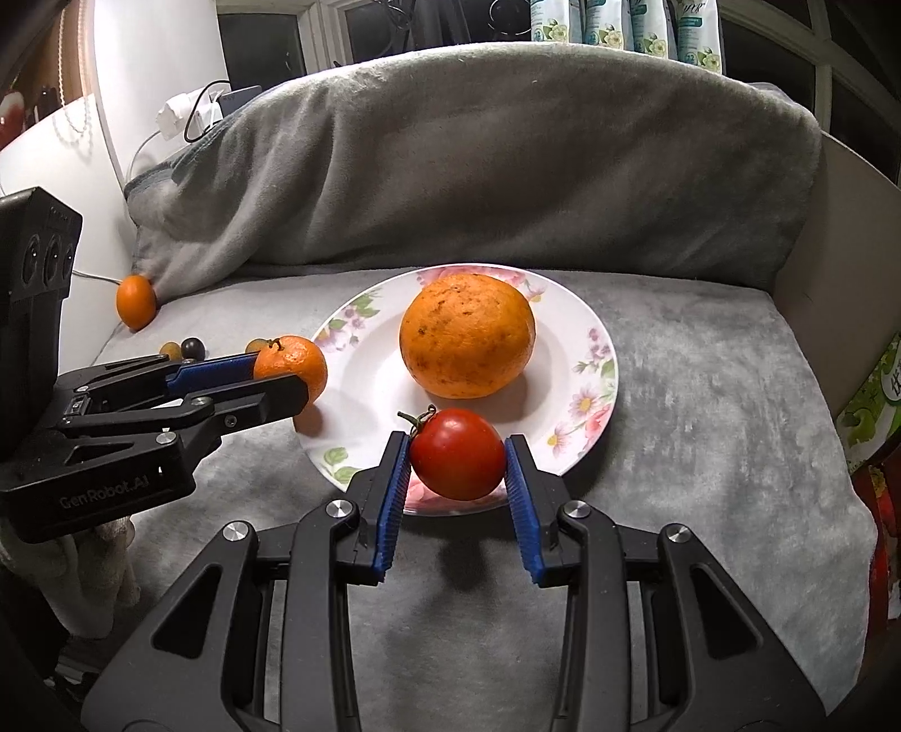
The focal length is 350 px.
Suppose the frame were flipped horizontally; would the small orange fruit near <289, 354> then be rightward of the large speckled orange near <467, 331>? Yes
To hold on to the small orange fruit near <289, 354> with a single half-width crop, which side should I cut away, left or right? Right
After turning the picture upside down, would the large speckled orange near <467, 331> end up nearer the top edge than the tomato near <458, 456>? No
